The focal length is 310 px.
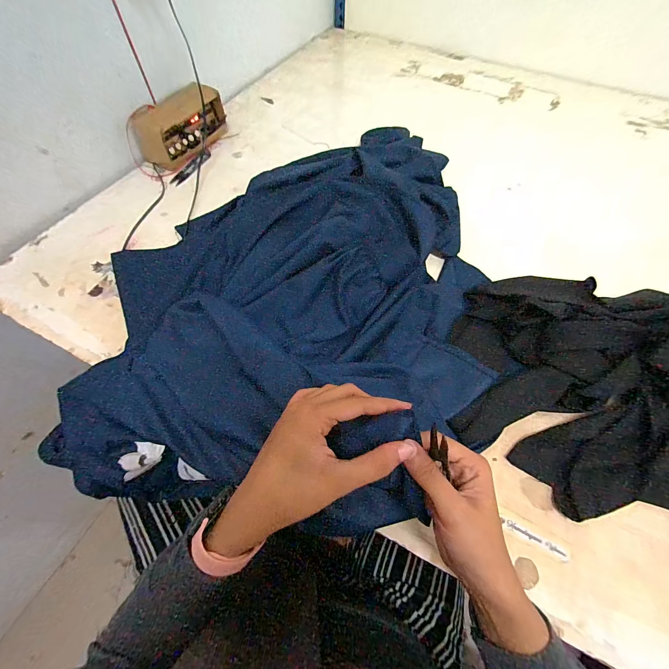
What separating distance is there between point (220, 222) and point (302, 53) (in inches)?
29.47

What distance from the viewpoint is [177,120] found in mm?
593

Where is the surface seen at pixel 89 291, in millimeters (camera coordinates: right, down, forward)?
(-373, -66, 469)

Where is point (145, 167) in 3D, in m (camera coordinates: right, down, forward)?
(-0.370, -0.327, 0.603)

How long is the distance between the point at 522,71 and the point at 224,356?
109.3cm

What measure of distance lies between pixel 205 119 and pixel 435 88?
22.51 inches

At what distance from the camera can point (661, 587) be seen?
0.32 metres

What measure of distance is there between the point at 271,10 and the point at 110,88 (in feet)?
1.77

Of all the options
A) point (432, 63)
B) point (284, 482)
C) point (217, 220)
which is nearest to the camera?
point (284, 482)

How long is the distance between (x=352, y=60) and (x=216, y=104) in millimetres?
501

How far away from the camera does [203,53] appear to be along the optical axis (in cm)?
67.7

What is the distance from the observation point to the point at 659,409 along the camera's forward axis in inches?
14.35

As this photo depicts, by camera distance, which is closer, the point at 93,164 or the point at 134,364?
the point at 134,364

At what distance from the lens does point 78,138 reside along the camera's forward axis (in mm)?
516

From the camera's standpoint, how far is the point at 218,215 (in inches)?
20.88

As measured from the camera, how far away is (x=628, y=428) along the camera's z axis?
372 millimetres

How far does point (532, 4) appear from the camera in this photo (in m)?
0.86

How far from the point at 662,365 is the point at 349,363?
0.37 meters

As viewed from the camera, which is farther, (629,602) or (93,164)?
(93,164)

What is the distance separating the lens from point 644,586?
0.32 meters

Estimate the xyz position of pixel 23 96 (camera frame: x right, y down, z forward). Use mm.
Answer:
(-446, -342, 442)

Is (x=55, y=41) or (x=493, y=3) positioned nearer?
(x=55, y=41)

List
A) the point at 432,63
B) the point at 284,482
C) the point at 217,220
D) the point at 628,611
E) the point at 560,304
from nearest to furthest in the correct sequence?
1. the point at 284,482
2. the point at 628,611
3. the point at 560,304
4. the point at 217,220
5. the point at 432,63
